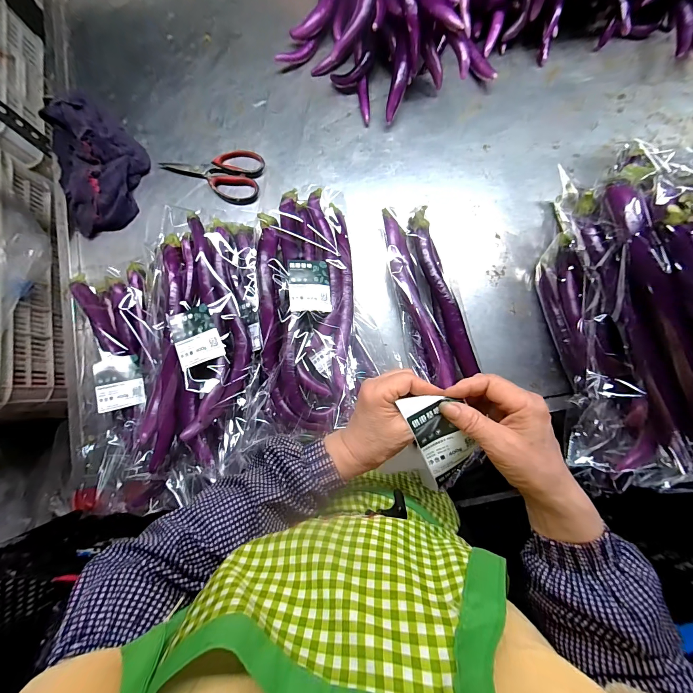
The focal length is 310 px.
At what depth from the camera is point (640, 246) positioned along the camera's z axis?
0.34 meters

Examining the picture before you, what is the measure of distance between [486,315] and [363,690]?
0.49m

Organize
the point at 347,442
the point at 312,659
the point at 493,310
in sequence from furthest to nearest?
the point at 493,310 > the point at 347,442 > the point at 312,659

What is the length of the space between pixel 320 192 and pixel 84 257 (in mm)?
456

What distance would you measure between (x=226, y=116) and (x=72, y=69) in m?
0.35

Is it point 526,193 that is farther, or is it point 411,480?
point 526,193

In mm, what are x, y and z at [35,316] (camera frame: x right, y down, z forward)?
(-740, -70, 745)

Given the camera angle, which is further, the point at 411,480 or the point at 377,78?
the point at 377,78

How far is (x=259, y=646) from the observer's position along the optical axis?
0.16m

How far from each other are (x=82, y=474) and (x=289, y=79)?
0.79m

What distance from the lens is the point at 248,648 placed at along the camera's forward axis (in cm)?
15.2

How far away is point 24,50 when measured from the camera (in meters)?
0.86

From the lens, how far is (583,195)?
1.305ft

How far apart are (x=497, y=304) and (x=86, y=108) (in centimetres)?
81.1

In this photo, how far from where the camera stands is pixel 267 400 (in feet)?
1.49

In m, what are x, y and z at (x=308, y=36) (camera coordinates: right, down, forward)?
(-0.071, -0.579, 0.586)

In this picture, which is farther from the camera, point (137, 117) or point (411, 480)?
point (137, 117)

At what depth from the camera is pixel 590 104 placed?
56.0cm

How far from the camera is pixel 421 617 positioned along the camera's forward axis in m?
0.17

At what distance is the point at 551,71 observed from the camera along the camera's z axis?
572 millimetres

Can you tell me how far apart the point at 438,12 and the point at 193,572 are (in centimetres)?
75.4

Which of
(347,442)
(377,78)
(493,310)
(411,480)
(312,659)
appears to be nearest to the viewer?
(312,659)

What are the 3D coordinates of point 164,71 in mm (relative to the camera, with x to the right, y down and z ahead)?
(-358, -542, 619)
